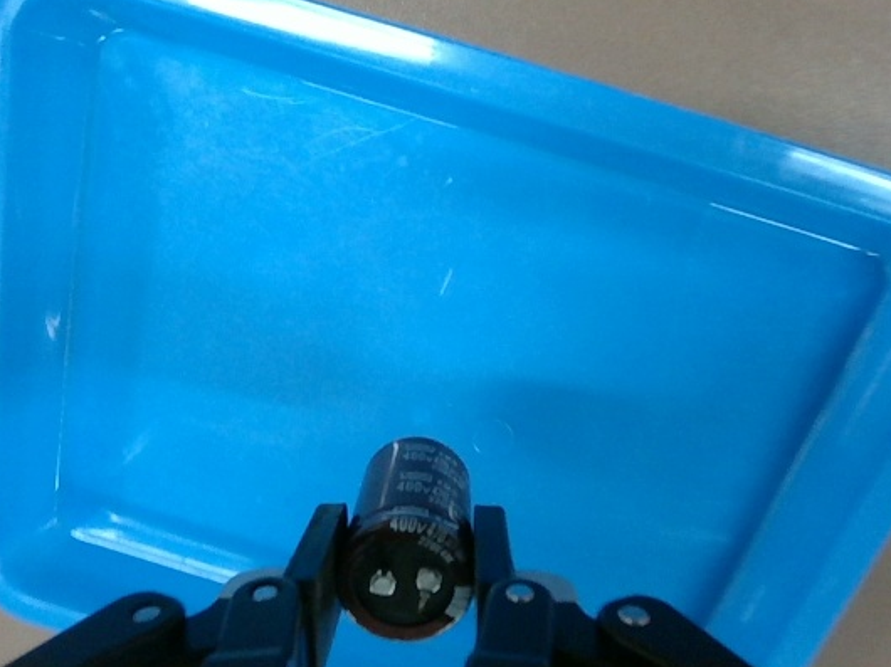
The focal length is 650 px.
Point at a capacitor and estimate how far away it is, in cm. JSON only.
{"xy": [405, 538], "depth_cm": 13.3}
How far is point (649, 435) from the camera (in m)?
0.253
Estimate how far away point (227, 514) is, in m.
0.280
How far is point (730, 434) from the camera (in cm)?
25.0
